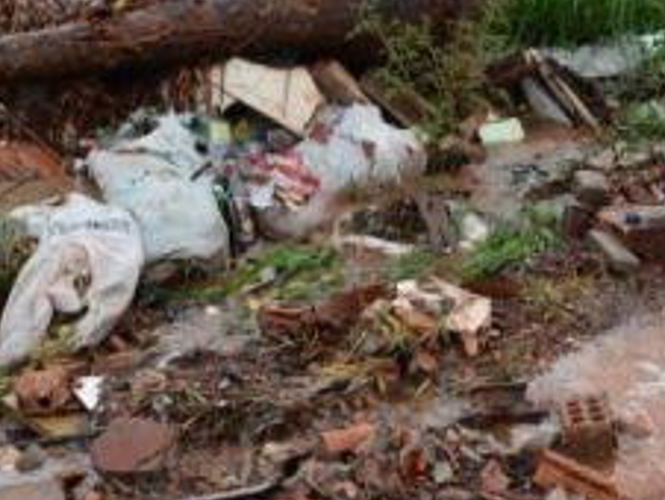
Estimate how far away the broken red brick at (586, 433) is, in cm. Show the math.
Edges: (587, 394), (587, 463)
Physical span ≈ 14.8 cm
Span in the image = 463 − 394 = 69 px
Focal length ≈ 1270 px
Distance from the camera = focal length × physical span ÷ span in the image = 1270 × 14.8 ÷ 69 = 272.4 cm
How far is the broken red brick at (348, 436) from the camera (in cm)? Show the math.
Edges: (320, 444), (375, 428)
Physical span ≈ 12.6 cm
Span in the image = √((375 − 320)² + (444 − 428)²) = 57 px
Distance from the camera = focal length × physical span ÷ span in the image = 1270 × 12.6 ÷ 57 = 280.7 cm
